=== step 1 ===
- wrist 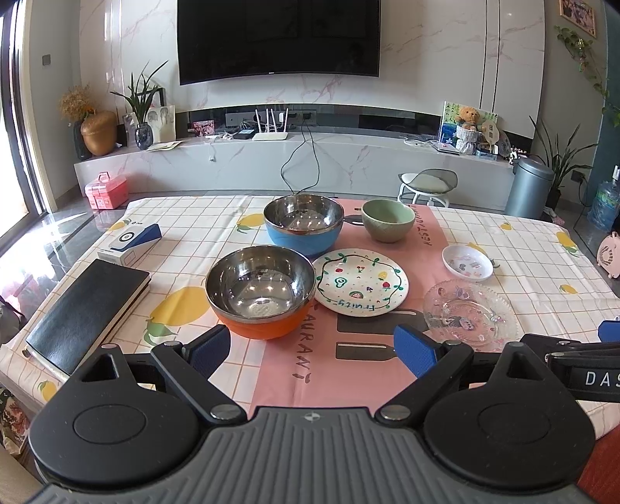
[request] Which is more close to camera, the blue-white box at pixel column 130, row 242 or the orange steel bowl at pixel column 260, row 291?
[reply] the orange steel bowl
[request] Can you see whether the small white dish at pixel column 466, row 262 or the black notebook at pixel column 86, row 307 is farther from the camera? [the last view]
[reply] the small white dish
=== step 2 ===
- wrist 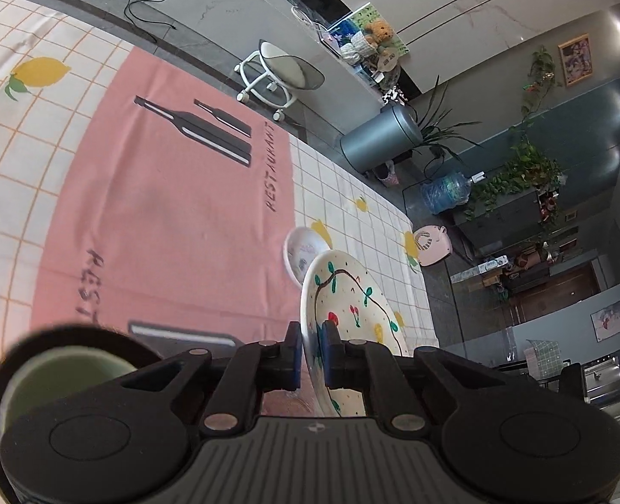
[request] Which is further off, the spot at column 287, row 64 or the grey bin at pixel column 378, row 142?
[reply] the grey bin at pixel column 378, row 142
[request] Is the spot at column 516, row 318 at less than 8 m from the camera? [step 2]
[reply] yes
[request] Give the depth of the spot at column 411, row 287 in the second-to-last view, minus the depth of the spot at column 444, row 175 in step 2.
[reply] -2.084 m
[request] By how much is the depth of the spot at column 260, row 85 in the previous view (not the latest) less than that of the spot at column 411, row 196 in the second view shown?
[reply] 0.778 m
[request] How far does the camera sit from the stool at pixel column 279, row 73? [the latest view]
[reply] 1.077 m
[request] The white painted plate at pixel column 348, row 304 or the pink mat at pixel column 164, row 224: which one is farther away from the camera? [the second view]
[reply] the pink mat
